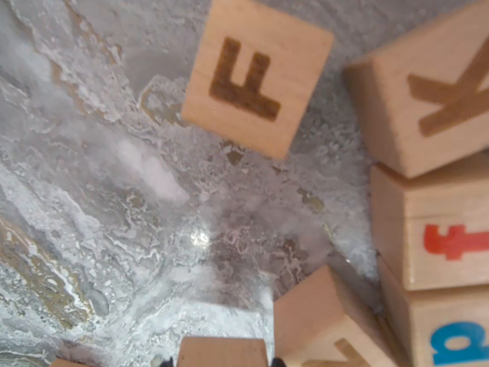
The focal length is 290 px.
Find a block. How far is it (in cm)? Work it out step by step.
Pixel: (261, 56)
Endpoints: (197, 51), (309, 98)
Size in pixels = √((309 − 197)² + (98 − 51)²) = 121 px
True size ≈ 2.9 cm
Depth = focal length × true size ÷ size in pixels = 290 × 2.9 ÷ 121 = 7.0 cm
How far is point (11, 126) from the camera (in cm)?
11.8
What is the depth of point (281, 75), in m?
0.070
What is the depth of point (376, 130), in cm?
8.2
